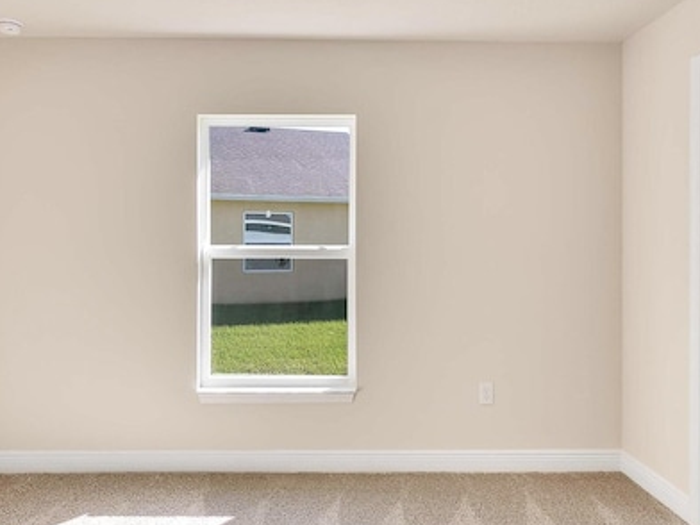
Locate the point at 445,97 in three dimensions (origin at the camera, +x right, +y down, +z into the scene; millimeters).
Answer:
(542, -941, 3439)

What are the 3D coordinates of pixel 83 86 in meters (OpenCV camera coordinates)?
(-1.50, -0.99, 3.35)

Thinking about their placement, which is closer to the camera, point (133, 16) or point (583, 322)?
point (133, 16)

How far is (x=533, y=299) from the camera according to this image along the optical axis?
3500mm

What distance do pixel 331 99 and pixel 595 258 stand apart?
1.76 meters

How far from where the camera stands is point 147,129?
3.39m

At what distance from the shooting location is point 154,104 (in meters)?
3.38

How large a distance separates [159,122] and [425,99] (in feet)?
4.96

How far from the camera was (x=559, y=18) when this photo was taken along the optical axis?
120 inches

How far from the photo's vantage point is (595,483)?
3.35 m

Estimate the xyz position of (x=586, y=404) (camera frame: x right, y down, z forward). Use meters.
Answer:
(1.35, 0.81, 3.54)

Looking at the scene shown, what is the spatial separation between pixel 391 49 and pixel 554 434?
2.39 meters

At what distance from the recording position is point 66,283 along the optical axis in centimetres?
340

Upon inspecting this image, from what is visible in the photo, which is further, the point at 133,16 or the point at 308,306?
the point at 308,306

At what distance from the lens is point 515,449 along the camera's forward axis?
353cm

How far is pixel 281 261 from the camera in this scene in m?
3.55

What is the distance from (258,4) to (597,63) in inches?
76.6

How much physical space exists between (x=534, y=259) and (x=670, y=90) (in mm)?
1102

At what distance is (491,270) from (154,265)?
1.92 metres

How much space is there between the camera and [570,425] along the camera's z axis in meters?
3.54
